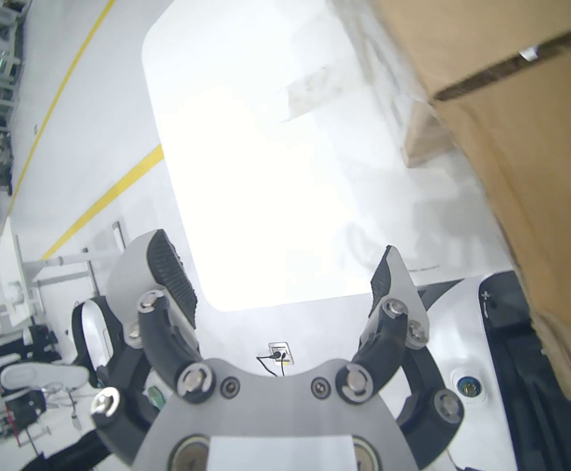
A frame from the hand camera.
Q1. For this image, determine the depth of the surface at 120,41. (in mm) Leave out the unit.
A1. 1393

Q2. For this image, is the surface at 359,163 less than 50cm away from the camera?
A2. Yes

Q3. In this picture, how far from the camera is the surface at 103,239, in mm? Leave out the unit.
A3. 1720

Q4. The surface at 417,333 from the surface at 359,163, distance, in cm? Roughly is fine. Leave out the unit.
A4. 22

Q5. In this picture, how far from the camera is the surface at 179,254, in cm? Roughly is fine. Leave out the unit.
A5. 129

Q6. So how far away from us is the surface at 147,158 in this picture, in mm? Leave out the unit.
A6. 1350

